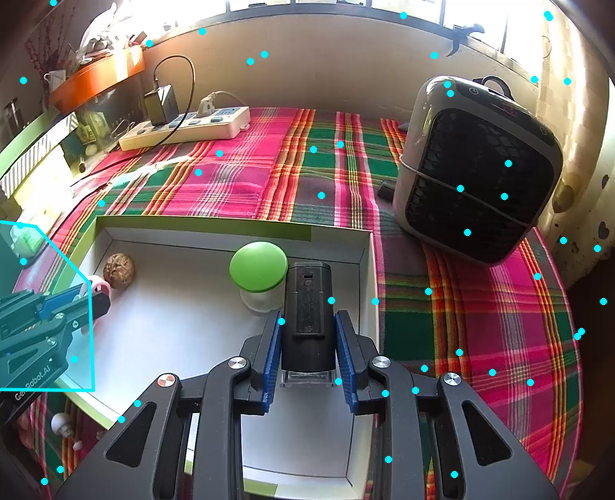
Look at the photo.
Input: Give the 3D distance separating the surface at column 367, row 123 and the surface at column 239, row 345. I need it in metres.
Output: Straight line: 0.36m.
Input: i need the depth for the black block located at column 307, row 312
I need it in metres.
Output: That's 0.11m.
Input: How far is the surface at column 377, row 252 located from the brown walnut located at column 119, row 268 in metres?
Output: Somewhere around 0.20m.
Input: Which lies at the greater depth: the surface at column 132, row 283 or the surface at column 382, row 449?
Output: It would be the surface at column 132, row 283.
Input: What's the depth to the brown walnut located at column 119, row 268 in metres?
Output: Around 0.14m.
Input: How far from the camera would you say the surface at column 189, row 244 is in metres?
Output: About 0.17m from the camera.
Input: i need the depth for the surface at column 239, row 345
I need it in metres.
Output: That's 0.13m.
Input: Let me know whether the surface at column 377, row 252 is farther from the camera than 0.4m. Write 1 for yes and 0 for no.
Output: 0
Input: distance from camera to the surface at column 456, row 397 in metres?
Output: About 0.05m.
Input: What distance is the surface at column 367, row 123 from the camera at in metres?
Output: Close to 0.33m.
